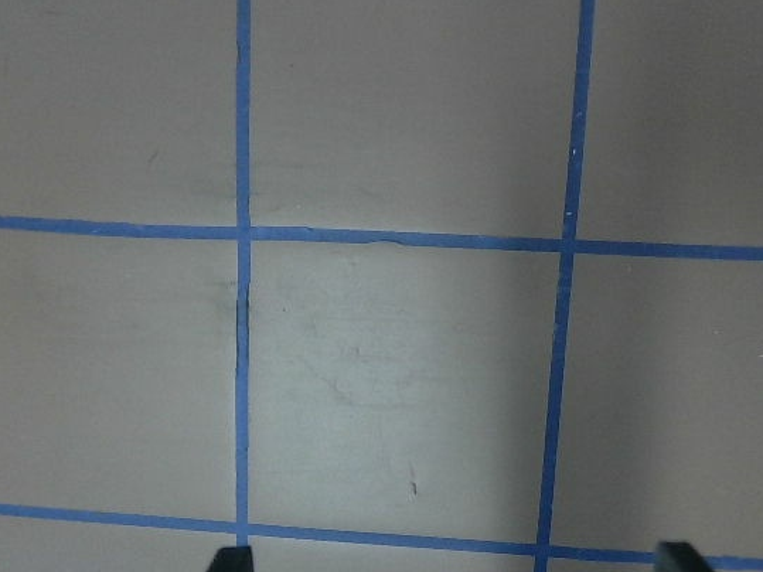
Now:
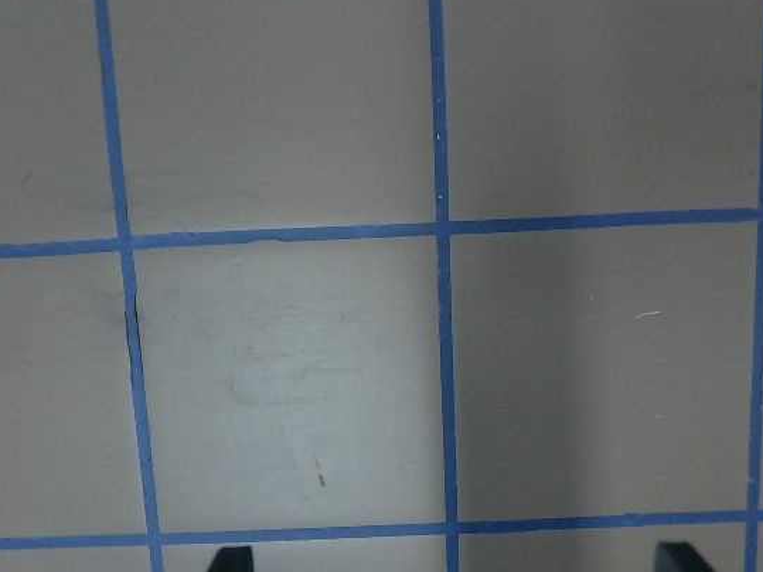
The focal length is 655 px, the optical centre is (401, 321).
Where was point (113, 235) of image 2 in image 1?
[233, 224]
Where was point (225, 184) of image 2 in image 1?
[350, 182]
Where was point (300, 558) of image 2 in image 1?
[385, 563]
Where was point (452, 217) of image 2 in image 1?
[579, 235]
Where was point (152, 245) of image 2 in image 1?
[270, 237]
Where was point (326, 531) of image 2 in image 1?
[413, 539]
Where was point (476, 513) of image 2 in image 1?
[568, 538]
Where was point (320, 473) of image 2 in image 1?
[414, 481]
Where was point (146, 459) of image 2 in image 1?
[242, 449]
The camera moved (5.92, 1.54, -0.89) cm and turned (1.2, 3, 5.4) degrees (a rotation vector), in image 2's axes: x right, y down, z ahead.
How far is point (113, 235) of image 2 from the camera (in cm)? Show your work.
In image 1: (233, 224)
Lens distortion: small
Without the rotation = (233, 224) rotated by (-1.2, -3, -5.4) degrees = (189, 255)
Shift in x = 189 − 113 = 76 px
Pixels from centre = 189 − 401 = -212 px
Depth = (focal length × move right − pixels from centre × move ahead) ÷ shift = (655 × 5.92 − (-212) × (-0.89)) ÷ 76 = (3877.6 − 188.68) ÷ 76 = 3688.92 ÷ 76 = 48.5 cm
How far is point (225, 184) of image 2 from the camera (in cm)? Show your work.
In image 1: (350, 182)
Lens distortion: small
Without the rotation = (350, 182) rotated by (-1.2, -3, -5.4) degrees = (303, 203)
Shift in x = 303 − 225 = 78 px
Pixels from centre = 303 − 401 = -98 px
Depth = (focal length × move right − pixels from centre × move ahead) ÷ shift = (655 × 5.92 − (-98) × (-0.89)) ÷ 78 = (3877.6 − 87.22) ÷ 78 = 3790.38 ÷ 78 = 48.6 cm
